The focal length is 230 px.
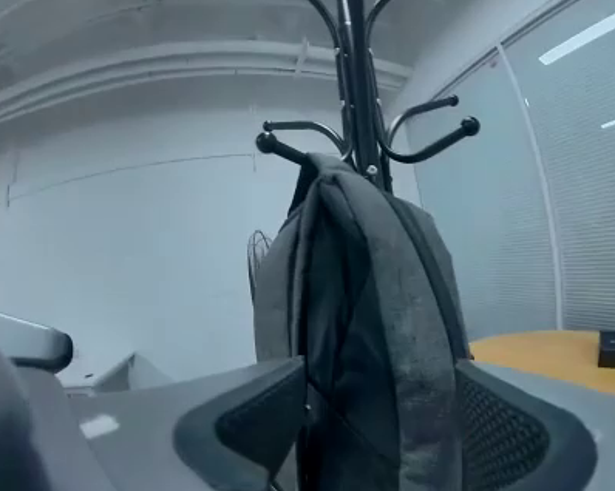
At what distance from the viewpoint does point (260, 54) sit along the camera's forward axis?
4.707 feet

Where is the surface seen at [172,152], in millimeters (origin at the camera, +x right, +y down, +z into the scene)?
(-1075, -706, 1736)

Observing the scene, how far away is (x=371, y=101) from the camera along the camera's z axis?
25.8cm

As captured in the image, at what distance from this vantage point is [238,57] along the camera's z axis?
1.435 meters

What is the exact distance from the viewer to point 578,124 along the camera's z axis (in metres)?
0.528

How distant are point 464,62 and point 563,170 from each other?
101.8 cm

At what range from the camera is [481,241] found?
1243 mm

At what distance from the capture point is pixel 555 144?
66.7cm

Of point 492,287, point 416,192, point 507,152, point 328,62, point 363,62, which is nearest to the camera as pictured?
point 363,62

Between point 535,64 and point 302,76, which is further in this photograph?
point 302,76

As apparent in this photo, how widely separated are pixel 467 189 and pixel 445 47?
1.119 metres

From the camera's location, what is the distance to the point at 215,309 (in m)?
1.705

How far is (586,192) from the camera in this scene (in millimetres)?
556

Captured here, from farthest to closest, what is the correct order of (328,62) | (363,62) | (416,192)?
(416,192), (328,62), (363,62)

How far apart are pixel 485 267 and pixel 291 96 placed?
83.95 inches

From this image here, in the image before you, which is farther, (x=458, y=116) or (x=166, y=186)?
(x=166, y=186)

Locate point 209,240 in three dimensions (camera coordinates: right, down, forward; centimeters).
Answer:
(-72.2, -4.0, 174.4)

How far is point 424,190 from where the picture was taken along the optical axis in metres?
1.744

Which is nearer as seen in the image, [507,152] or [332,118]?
[507,152]

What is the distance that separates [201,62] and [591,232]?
8.272ft

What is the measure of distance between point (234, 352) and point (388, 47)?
2.988m

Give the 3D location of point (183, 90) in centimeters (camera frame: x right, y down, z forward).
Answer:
(-111.4, -127.2, 176.2)

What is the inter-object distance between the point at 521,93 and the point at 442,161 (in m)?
0.753
